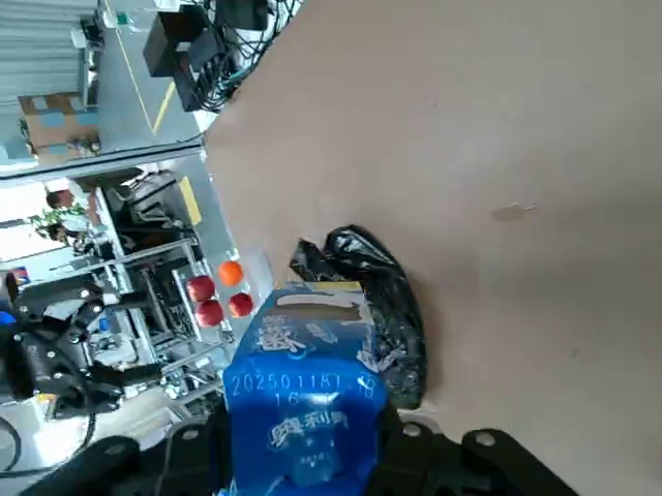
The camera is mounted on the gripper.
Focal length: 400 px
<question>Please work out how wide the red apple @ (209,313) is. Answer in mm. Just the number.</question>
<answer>73</answer>
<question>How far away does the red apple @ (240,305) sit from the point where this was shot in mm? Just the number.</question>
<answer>1152</answer>
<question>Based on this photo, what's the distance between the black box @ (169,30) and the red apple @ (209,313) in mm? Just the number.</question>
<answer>776</answer>
